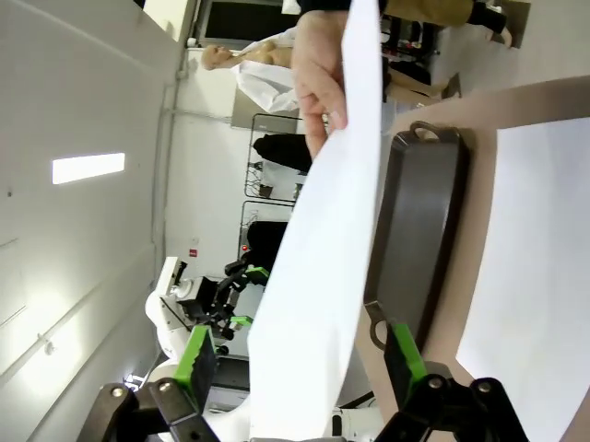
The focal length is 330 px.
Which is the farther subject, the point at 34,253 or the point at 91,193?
the point at 91,193

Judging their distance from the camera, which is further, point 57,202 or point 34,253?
point 57,202

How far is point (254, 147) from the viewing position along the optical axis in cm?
384.8

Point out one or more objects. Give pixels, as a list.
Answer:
- sheet (322, 276)

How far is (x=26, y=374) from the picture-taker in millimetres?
1576

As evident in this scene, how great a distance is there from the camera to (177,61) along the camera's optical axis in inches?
152.84

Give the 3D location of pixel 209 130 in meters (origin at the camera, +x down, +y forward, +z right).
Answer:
(-1.334, 4.130, -1.156)

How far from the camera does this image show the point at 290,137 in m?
3.86

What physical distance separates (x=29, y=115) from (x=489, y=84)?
9.221 ft

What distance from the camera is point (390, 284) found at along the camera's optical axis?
65.7 centimetres

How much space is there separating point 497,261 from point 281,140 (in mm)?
3712

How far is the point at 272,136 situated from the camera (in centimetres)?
384.7

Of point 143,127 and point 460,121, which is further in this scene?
point 143,127

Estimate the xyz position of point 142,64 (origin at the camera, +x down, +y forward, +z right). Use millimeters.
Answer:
(-1766, 2942, -1642)

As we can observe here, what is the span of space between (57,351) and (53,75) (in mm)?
2062

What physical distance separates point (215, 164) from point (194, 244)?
3.785 ft

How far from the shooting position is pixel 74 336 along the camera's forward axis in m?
2.31

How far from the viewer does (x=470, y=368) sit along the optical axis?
34.8 centimetres
